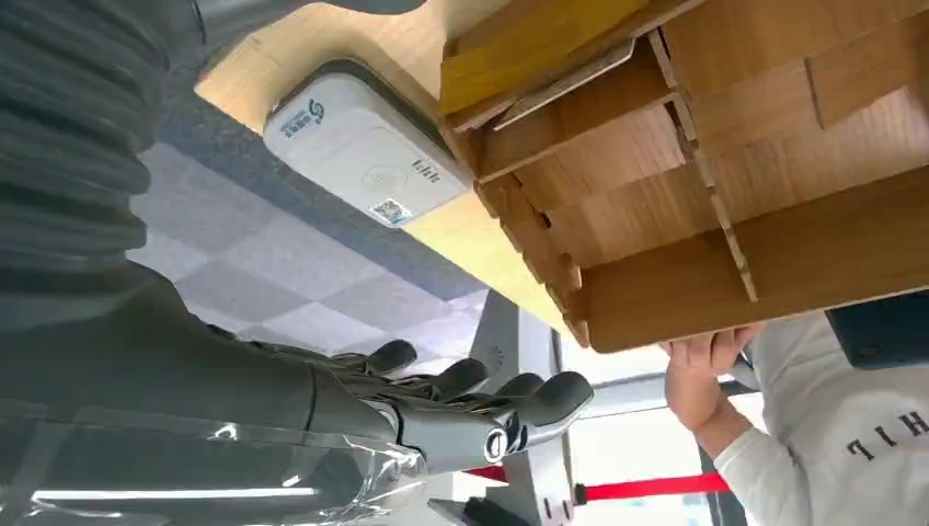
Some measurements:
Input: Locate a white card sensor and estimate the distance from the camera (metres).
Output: (x=367, y=149), 0.294 metres
